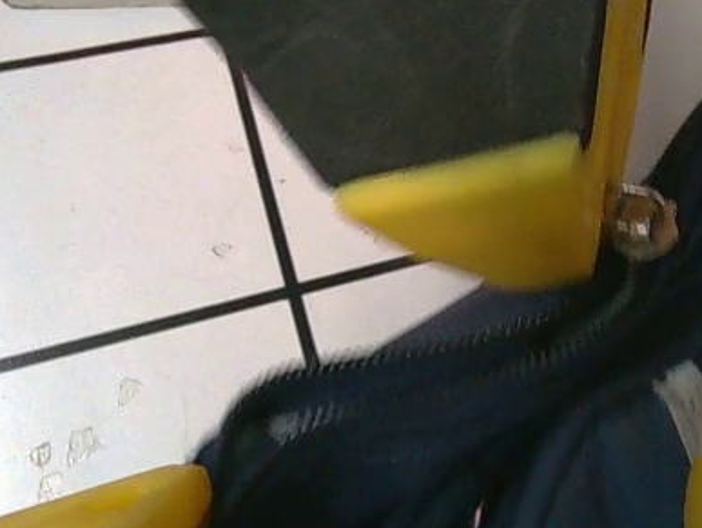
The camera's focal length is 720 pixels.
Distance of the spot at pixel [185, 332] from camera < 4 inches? No.
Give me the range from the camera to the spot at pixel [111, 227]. I'd estimate 222 millimeters.
